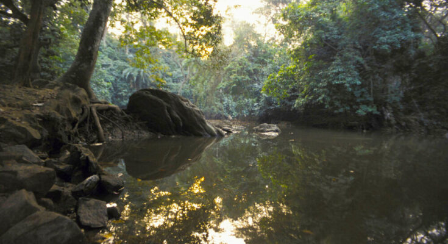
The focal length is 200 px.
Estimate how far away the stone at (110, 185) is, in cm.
187.4
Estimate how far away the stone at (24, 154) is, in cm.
191.2
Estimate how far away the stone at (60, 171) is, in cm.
201.0
